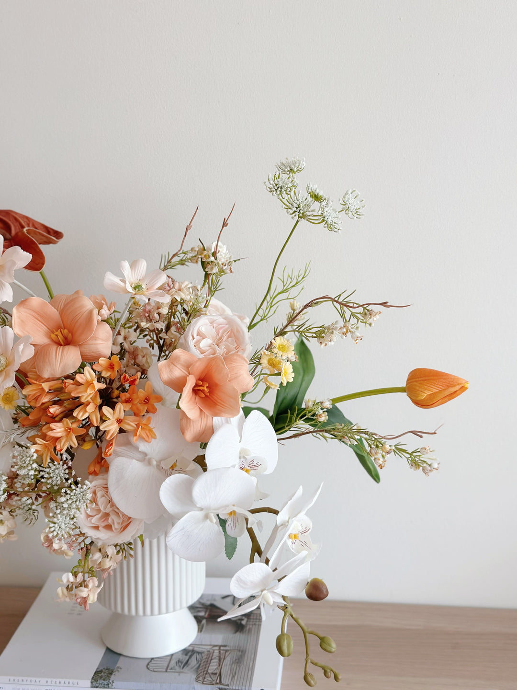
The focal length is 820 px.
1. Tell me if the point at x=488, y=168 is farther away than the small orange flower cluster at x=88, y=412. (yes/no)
yes
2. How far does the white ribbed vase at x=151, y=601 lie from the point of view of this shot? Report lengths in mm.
923 millimetres
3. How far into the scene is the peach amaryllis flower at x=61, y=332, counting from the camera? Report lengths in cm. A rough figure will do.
80 centimetres
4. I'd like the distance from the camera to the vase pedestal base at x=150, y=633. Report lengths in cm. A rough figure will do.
95 centimetres
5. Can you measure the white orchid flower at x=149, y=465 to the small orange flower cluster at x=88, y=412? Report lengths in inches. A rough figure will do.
3 inches
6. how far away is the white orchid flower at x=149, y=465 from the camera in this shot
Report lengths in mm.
797 millimetres
